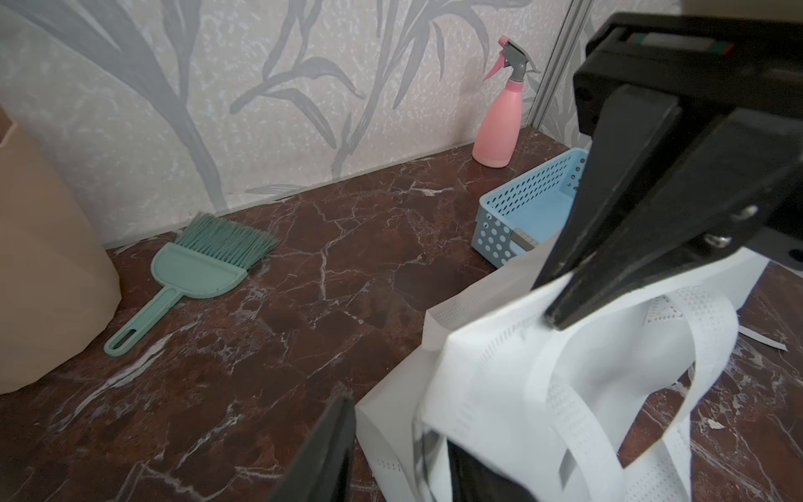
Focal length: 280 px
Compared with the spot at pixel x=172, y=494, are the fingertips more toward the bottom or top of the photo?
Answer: Top.
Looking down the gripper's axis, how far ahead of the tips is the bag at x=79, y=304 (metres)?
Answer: Approximately 0.155 meters.
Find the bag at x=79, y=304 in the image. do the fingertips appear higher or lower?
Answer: Lower.
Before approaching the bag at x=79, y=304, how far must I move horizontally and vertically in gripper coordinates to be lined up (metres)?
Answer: 0.306 meters left, then 0.077 meters down.
